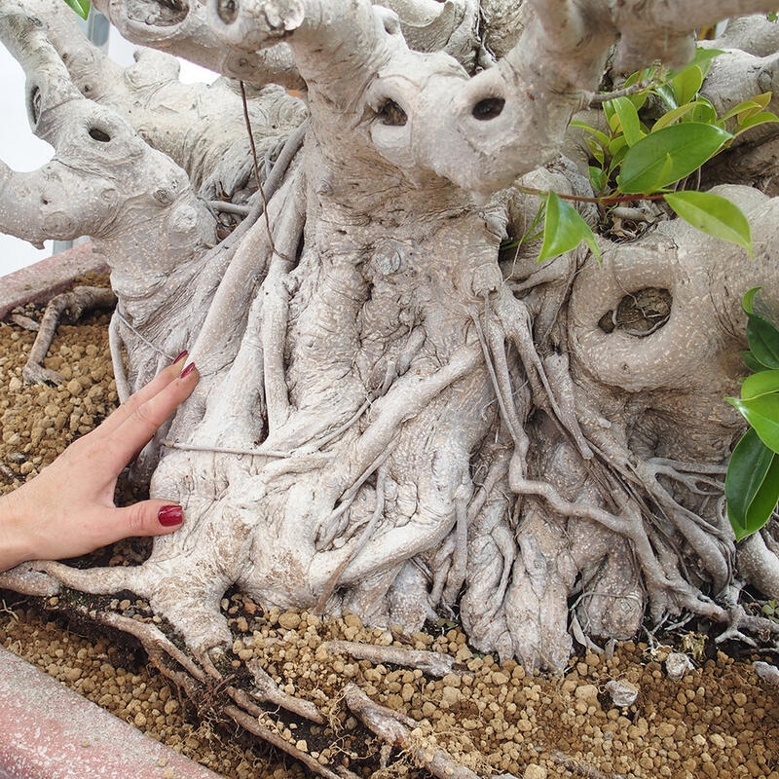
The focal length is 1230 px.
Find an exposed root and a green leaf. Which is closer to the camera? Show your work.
Exposed root: pixel (394, 656), depth ≈ 85.0 cm
Green leaf: pixel (669, 156), depth ≈ 70.4 cm
Depths: 70.4 < 85.0
Answer: green leaf
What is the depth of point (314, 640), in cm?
84.6
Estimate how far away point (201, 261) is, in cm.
99.8
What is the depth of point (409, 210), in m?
0.864
